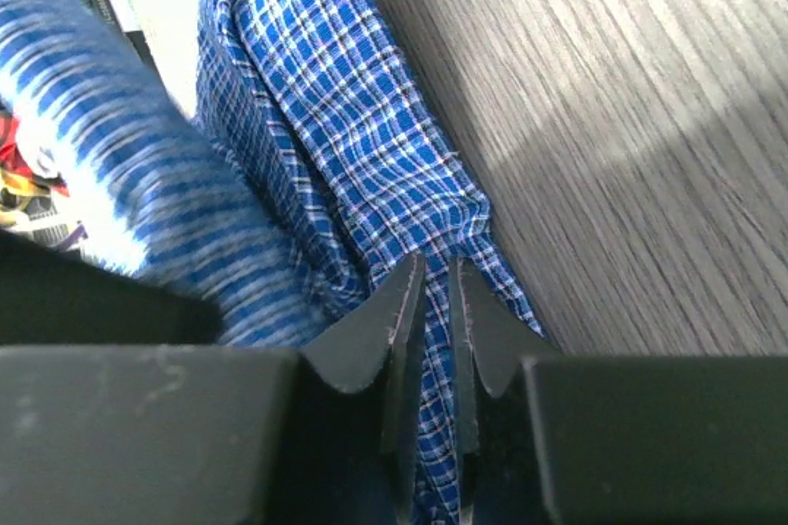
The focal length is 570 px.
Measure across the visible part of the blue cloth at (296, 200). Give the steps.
Real size: about 7.1 cm
Opposite edges: (168, 284), (428, 115)
Apparent size = sqrt((428 - 168)^2 + (284 - 115)^2) = 310 px
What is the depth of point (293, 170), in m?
0.151
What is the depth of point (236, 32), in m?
0.151
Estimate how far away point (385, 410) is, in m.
0.079
